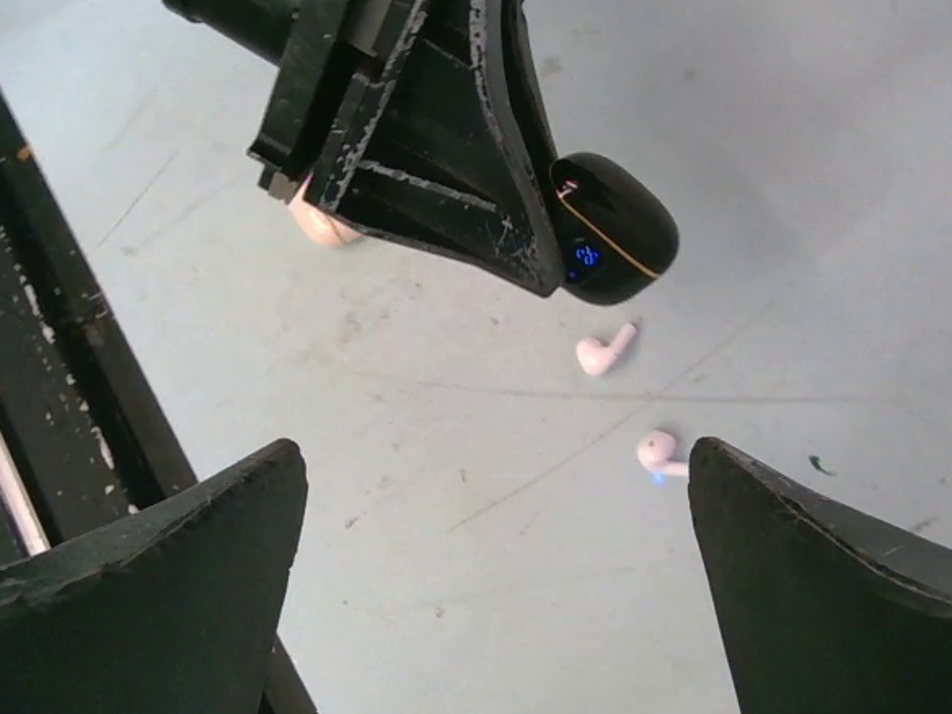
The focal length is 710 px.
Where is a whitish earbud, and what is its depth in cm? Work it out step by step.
Pixel: (599, 354)
Endpoints: (579, 362), (629, 343)
Apparent span = √((629 - 579)² + (362 - 343)²) = 53 px
Actual span ≈ 2.5 cm
Distance = focal length · actual span / apparent span = 710 · 2.5 / 53 = 33.5 cm
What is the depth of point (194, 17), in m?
0.186
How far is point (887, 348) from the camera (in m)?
0.317
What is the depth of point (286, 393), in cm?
35.2
